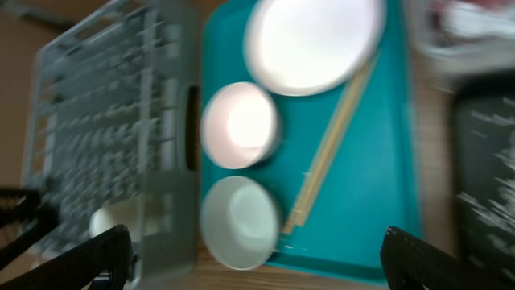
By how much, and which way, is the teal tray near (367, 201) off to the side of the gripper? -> Right by 12.9 centimetres.
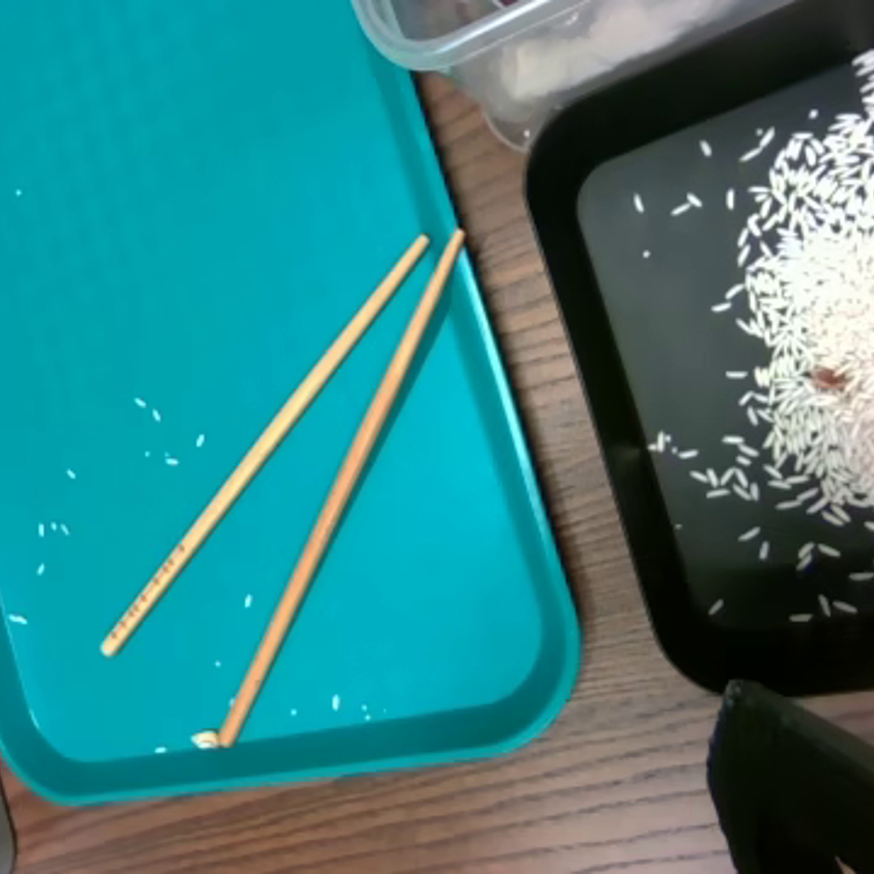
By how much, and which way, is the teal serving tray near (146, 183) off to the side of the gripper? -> Left by 8.4 centimetres.
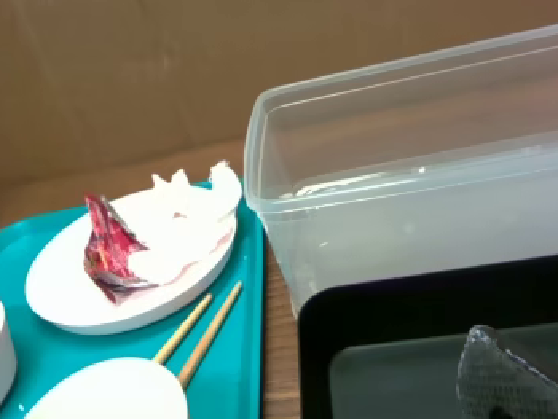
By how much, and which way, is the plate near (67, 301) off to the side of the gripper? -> Left by 11.8 centimetres.
